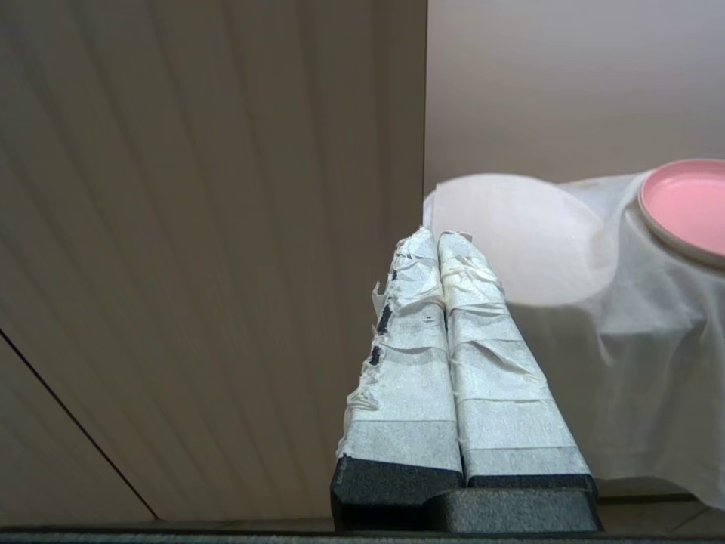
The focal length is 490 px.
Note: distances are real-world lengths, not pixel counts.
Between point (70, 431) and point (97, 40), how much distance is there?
0.491 metres

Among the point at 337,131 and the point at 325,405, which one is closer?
the point at 337,131

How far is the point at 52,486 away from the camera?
72.5 cm

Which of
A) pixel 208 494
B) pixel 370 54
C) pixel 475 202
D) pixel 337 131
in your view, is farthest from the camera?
pixel 208 494

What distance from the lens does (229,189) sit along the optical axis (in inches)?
14.93

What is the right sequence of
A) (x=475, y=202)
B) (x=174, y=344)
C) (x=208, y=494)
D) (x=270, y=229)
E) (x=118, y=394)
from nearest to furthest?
(x=270, y=229)
(x=174, y=344)
(x=118, y=394)
(x=475, y=202)
(x=208, y=494)

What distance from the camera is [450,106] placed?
70.3cm

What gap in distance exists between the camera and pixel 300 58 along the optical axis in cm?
31.4

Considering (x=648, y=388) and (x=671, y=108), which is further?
(x=671, y=108)

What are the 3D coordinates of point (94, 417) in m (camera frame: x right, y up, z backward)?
(-0.313, -0.170, -0.594)

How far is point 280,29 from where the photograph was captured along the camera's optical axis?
30.3 cm

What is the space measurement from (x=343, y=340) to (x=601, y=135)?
0.515m

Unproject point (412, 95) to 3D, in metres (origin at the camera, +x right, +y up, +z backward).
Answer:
(0.034, 0.117, -0.327)

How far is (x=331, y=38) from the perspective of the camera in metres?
0.305

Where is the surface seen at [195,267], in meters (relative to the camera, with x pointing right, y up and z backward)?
(-0.142, 0.004, -0.432)

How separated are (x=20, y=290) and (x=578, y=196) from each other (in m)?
0.650

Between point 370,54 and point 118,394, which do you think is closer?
point 370,54

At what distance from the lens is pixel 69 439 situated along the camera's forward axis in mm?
630

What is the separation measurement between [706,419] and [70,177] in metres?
0.688

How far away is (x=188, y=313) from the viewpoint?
18.58 inches

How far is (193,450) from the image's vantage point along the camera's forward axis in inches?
25.16

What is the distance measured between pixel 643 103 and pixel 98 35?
683 mm

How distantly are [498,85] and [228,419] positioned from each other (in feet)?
1.848
